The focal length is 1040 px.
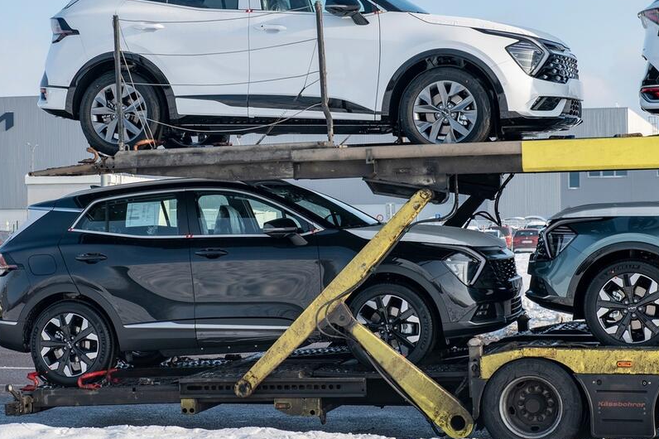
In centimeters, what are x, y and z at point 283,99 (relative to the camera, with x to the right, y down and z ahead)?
(-36, -93, 800)

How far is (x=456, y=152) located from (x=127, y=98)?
279 cm

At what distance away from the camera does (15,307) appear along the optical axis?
831 cm

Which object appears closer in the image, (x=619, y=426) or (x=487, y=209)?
(x=619, y=426)

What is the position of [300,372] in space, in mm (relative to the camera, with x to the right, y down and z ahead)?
(-219, 1136, 7713)

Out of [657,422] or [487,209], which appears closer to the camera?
[657,422]

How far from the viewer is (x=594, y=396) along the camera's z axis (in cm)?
716

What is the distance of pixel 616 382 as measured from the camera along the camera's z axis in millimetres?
7121

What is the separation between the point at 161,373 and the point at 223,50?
2640 mm

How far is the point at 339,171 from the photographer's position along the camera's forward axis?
24.8 feet

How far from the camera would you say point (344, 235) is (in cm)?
802

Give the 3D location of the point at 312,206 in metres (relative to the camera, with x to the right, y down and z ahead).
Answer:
(-0.14, -0.10, 8.35)

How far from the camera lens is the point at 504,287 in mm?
8266

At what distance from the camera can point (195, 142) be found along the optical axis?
338 inches

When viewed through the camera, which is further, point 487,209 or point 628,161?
point 487,209

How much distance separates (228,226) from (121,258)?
89 centimetres

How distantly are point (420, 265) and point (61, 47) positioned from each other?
3450 millimetres

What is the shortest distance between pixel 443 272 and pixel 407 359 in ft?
2.30

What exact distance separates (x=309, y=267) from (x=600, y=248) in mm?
2144

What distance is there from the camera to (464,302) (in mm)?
7915

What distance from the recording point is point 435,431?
26.2ft
